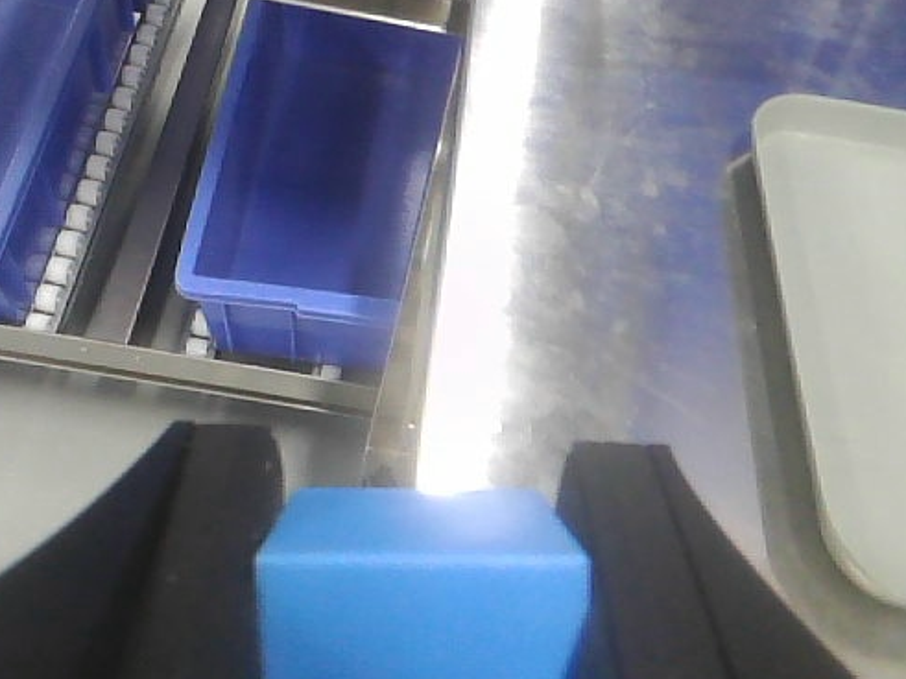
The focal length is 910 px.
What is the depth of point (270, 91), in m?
1.072
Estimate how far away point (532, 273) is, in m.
0.366
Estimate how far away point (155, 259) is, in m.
1.006
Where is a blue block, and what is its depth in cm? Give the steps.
Location: (419, 611)
Edge pixels: (262, 637), (582, 637)
Size in the image = 582 - 262 = 320 px
True size ≈ 3.0 cm
Distance from the camera = focal length × true size / size in the image = 910 × 3.0 / 320 = 8.5 cm
